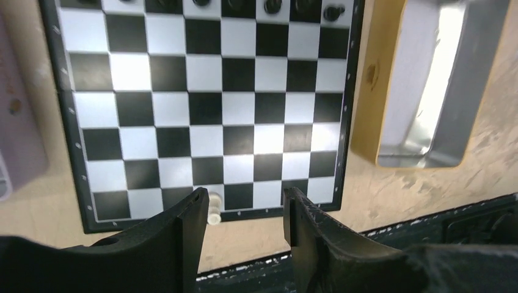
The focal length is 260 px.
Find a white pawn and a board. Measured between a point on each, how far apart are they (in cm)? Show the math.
White pawn: pixel (216, 215), depth ≈ 24.7 cm
Board: pixel (206, 85), depth ≈ 24.4 cm
Difference across the image ≈ 12.2 cm
Depth difference = 24.7 − 24.4 = 0.3 cm
Straight-line distance = √(difference across the image² + depth difference²) = √(12.2² + 0.3²) = 12.2 cm
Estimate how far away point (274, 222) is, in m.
0.32
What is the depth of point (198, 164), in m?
0.26
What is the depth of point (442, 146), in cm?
31.9
